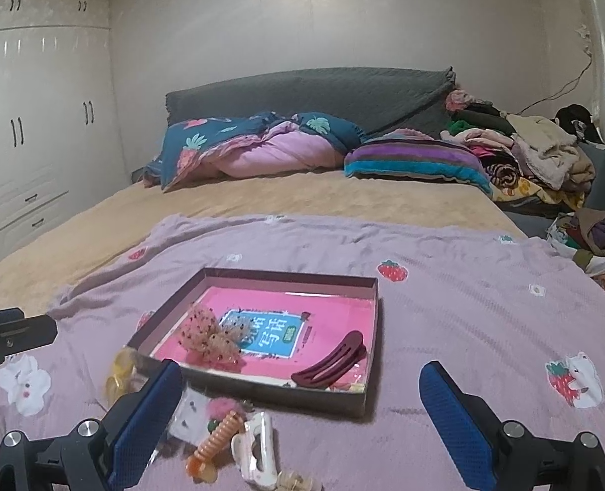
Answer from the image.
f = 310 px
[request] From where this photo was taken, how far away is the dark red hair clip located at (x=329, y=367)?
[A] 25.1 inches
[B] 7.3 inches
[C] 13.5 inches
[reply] [C]
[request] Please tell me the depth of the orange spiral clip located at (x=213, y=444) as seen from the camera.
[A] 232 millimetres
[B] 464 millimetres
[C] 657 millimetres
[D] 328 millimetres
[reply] [A]
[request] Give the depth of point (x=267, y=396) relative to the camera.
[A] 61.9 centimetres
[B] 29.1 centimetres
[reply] [B]
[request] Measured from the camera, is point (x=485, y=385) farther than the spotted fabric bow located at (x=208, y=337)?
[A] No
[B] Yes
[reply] [A]
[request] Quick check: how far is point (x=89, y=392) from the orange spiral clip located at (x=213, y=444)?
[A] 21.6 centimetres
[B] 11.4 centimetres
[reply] [A]
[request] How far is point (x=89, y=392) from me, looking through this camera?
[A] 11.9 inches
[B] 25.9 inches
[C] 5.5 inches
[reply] [A]
